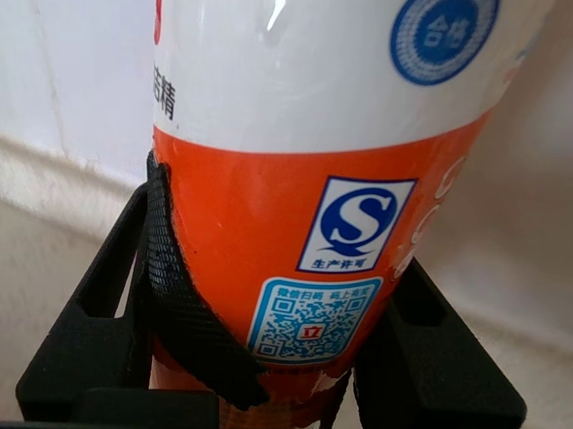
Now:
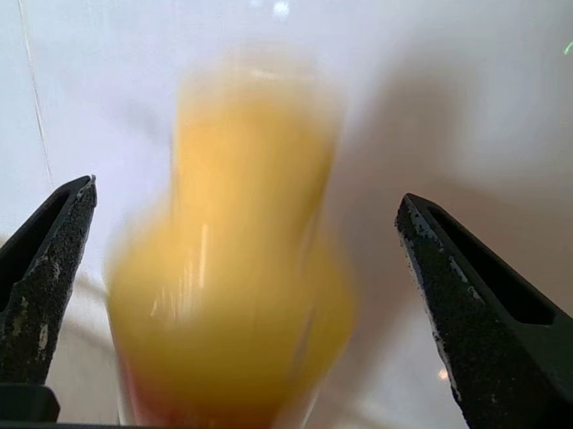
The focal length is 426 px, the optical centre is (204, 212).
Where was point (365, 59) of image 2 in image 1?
out of view
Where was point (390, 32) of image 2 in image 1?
out of view
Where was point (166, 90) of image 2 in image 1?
out of view
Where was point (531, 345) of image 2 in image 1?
on the gripper
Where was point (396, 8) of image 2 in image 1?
out of view
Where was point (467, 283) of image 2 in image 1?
on the gripper
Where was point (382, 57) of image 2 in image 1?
out of view
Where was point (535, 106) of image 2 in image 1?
out of view
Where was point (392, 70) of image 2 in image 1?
out of view
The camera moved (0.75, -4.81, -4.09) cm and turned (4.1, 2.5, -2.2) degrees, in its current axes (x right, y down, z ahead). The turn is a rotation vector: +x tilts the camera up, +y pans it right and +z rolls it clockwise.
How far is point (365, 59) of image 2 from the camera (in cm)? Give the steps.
Same point in image 1: out of view, so can't triangulate
Depth by eye ≈ 13.9 cm
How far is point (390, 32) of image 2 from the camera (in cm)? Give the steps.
Same point in image 1: out of view, so can't triangulate
Depth by eye ≈ 13.2 cm
